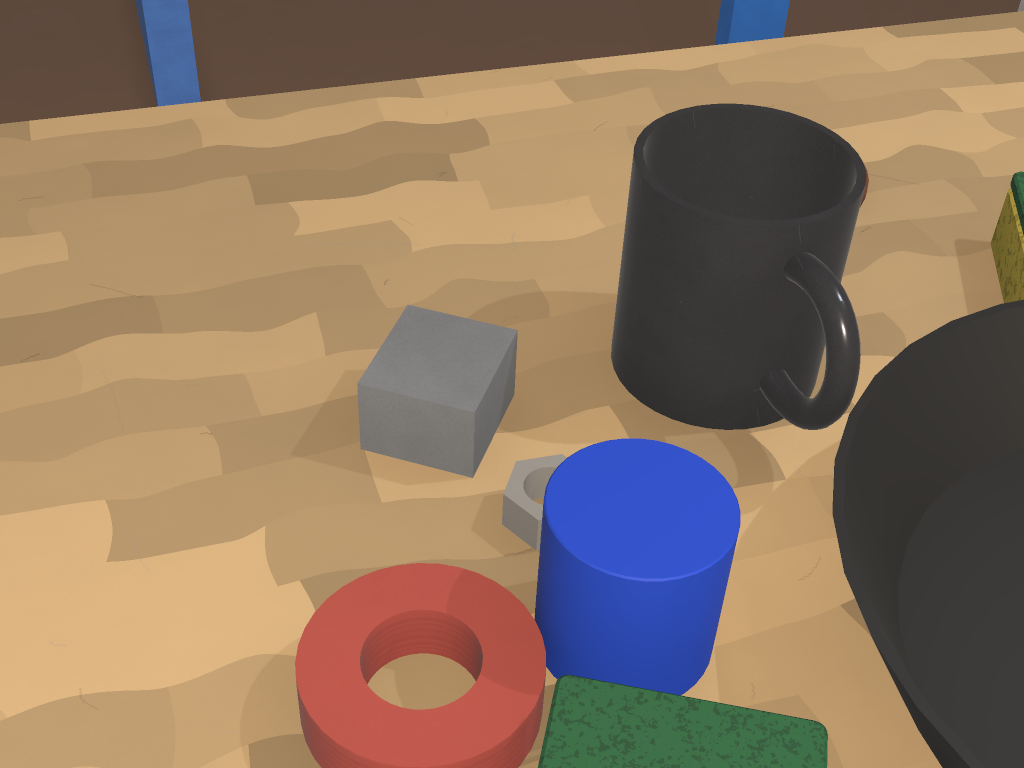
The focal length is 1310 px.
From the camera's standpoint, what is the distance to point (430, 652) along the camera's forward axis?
0.365m

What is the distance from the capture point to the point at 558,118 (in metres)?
0.595

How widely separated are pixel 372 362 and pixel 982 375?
0.642 feet

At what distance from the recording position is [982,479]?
0.421m

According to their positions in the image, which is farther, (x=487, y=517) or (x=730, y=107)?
(x=730, y=107)

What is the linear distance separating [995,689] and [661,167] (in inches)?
7.72

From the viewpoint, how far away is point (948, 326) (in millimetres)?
414

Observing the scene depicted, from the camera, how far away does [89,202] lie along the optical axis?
529mm

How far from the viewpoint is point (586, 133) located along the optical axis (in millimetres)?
585

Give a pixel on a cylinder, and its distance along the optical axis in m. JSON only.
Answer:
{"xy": [634, 564], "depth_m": 0.323}

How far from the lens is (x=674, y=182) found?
453 mm

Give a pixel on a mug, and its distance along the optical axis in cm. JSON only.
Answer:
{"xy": [736, 279], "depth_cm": 40.0}

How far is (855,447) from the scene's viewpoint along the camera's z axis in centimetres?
37.4

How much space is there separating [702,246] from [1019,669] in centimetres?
15.0

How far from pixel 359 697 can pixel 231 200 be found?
265 millimetres

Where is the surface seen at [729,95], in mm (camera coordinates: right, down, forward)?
(102, -136, 617)

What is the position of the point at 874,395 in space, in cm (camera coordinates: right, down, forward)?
(10.7, 0.3, 38.8)

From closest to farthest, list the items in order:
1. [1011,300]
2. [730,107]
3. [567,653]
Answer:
[567,653], [730,107], [1011,300]

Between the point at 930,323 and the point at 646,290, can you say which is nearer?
the point at 646,290
